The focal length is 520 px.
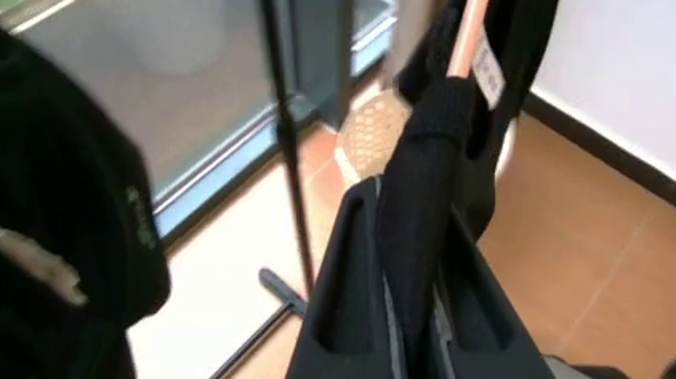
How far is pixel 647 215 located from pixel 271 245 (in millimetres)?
1115

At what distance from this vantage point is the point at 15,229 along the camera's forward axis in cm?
41.1

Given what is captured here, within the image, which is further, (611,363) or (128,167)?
(611,363)

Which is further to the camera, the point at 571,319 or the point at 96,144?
the point at 571,319

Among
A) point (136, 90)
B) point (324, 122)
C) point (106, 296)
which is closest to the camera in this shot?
point (106, 296)

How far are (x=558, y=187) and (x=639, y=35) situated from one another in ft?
1.54

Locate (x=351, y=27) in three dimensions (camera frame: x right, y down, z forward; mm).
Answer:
(36, -410, 1345)

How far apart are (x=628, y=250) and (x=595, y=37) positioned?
605mm

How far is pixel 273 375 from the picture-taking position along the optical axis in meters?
1.27

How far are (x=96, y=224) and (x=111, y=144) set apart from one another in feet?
0.45

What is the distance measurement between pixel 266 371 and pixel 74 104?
911 mm

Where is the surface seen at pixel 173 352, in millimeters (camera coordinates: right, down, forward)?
(-412, 411, 1299)

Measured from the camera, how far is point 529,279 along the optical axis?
140.4cm

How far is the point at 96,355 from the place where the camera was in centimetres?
47.1

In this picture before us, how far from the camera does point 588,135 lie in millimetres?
1599

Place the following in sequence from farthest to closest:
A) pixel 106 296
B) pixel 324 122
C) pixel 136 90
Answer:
pixel 324 122 > pixel 136 90 > pixel 106 296

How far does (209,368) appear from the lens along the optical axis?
1.28 meters

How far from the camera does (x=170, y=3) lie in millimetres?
1131

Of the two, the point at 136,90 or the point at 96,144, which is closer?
the point at 96,144

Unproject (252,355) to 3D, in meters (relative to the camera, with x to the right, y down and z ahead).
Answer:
(-0.215, 0.420, 1.298)

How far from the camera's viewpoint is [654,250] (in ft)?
4.76

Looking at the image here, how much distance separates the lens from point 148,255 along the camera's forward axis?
715 millimetres

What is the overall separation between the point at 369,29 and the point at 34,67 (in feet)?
4.67
